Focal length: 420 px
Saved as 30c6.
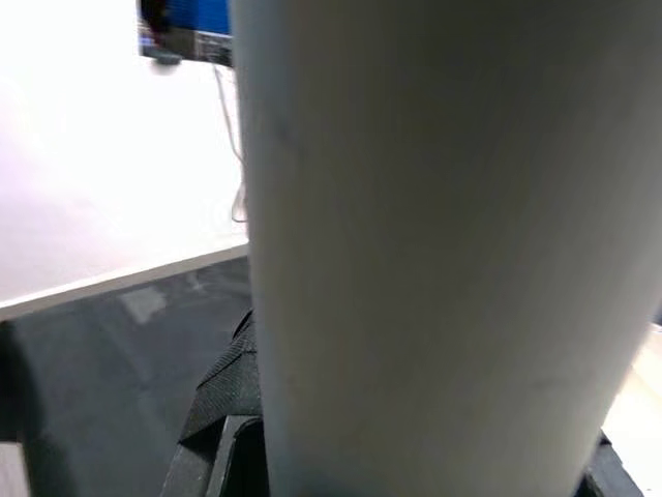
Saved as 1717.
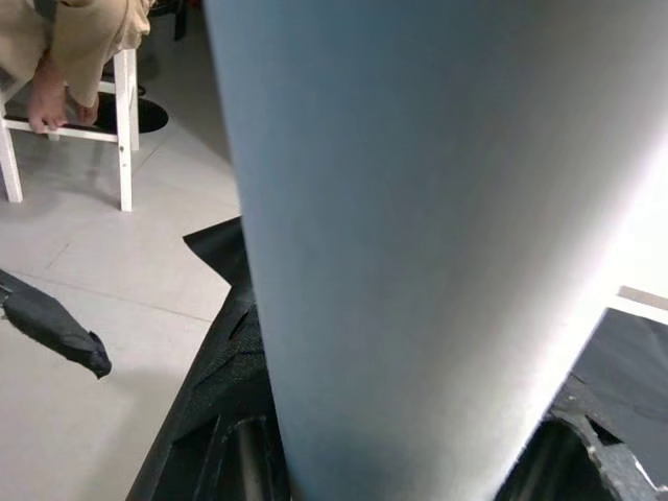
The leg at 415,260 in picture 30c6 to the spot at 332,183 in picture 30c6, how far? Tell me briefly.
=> The distance is about 1.2 cm.
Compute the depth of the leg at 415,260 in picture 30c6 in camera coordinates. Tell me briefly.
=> Depth: 4.3 cm.
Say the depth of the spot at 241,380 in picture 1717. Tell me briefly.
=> Roughly 6.7 cm.
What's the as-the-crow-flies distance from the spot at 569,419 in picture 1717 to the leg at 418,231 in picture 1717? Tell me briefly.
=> About 4.2 cm apart.
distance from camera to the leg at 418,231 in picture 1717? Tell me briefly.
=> Its depth is about 4.3 cm.
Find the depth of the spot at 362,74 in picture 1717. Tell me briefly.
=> Maybe 3.8 cm.
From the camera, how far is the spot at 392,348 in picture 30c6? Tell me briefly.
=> Close to 4.8 cm.
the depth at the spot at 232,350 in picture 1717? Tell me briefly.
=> Maybe 7.4 cm.
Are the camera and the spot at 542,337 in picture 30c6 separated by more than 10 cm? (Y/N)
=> N
